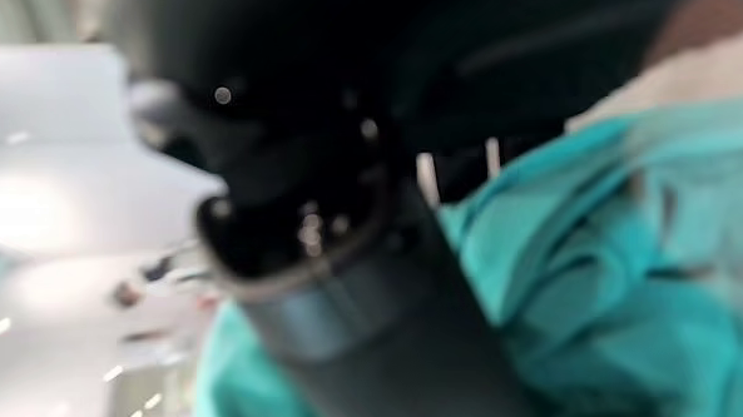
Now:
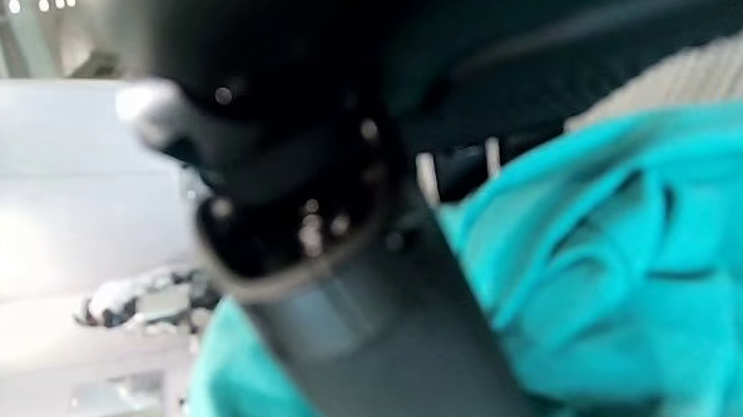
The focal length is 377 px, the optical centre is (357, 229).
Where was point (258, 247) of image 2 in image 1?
on the gripper
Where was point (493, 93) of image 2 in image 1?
on the gripper
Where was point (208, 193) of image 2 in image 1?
on the gripper
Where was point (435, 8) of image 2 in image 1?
on the gripper
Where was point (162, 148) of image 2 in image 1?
on the gripper
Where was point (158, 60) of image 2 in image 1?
on the gripper
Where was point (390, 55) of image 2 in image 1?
on the gripper
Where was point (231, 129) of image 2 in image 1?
on the gripper
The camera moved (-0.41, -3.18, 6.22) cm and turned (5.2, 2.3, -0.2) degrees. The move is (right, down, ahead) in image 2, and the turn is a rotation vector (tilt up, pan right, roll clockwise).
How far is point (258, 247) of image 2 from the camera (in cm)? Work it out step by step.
In image 1: it moves with the camera, so can't triangulate
Estimated depth ≈ 8.3 cm
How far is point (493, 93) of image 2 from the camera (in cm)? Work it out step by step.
In image 1: it moves with the camera, so can't triangulate
Estimated depth ≈ 9.6 cm
